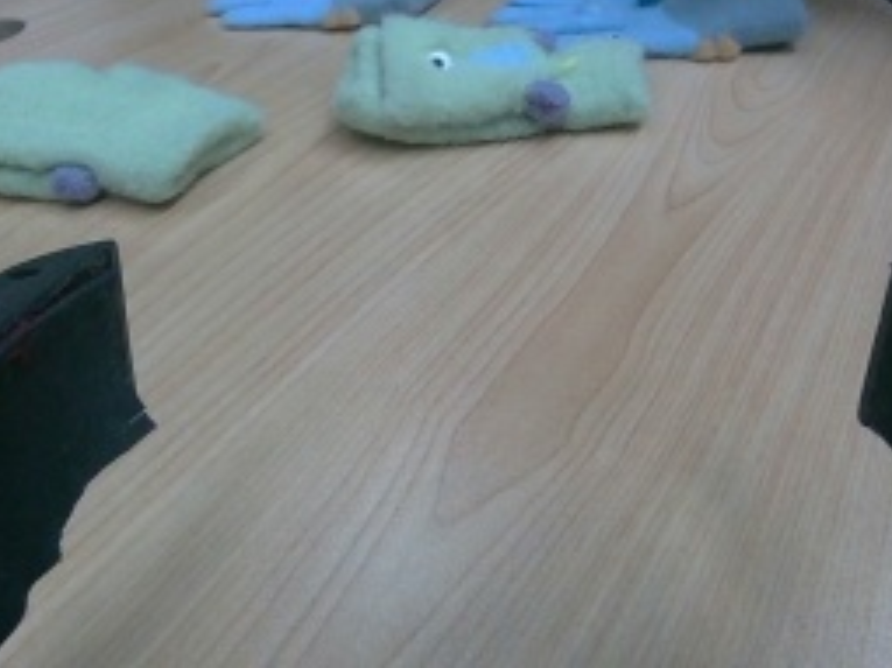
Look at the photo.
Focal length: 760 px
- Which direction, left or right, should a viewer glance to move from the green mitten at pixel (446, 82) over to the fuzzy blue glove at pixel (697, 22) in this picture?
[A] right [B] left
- [A] right
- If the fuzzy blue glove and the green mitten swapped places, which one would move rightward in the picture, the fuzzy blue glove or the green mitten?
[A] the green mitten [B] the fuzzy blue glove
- [A] the green mitten
